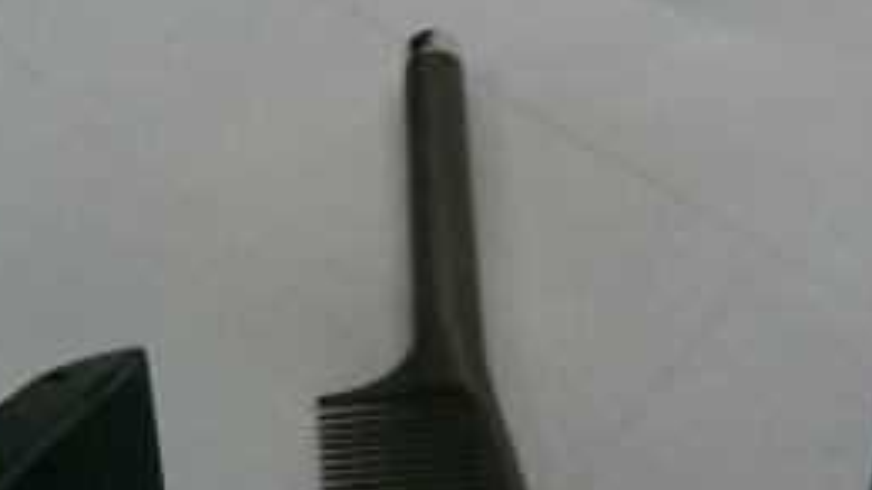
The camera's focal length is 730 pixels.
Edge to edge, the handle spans 0.016 meters.
